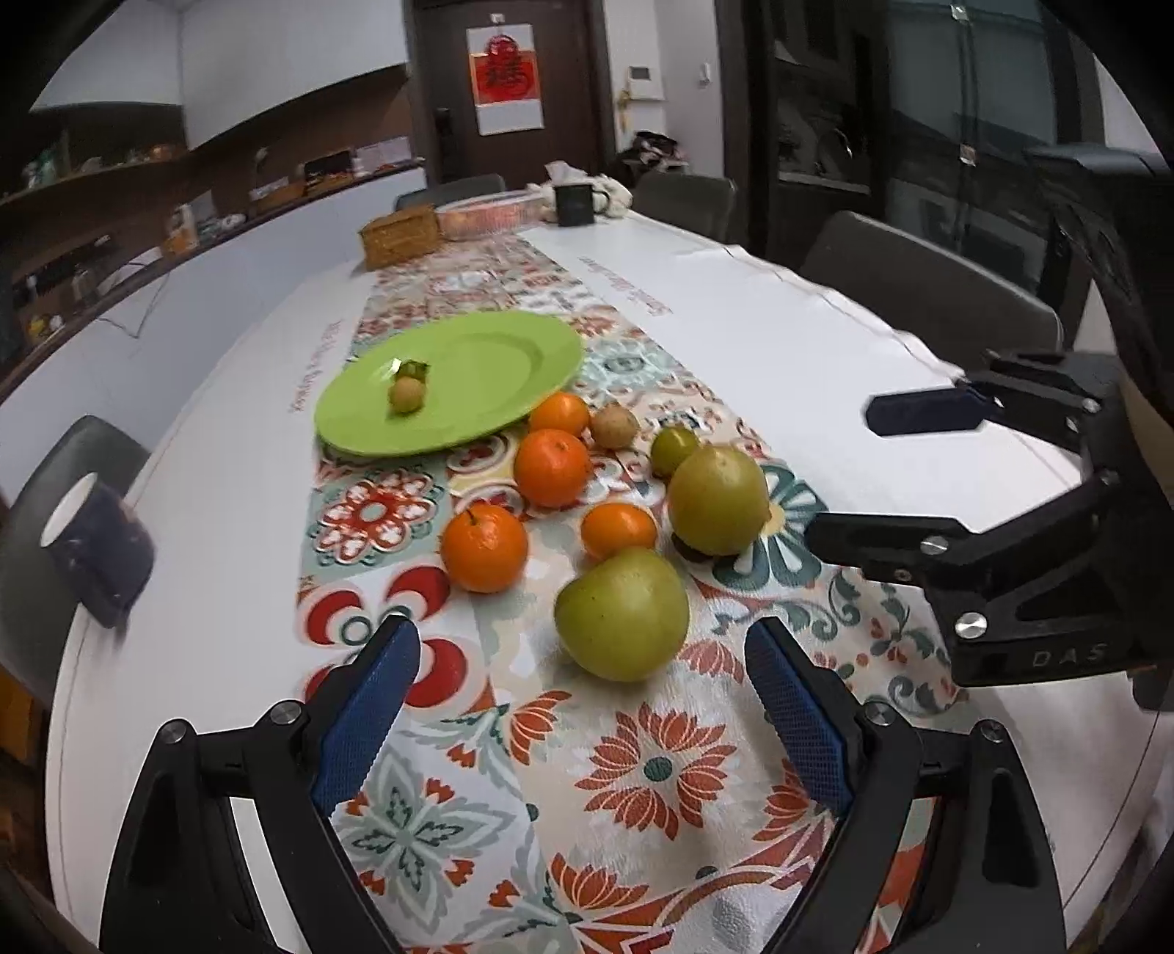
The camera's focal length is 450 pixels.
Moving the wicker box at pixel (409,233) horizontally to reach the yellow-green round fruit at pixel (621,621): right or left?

Right.

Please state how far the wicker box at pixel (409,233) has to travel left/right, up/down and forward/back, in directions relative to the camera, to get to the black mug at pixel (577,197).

Right: 13.3 inches, up: 3.5 inches, forward: 1.3 inches.

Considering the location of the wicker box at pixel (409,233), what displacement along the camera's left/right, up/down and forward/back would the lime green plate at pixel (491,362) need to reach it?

Left: 10.7 inches, up: 16.6 inches, forward: 15.3 inches.

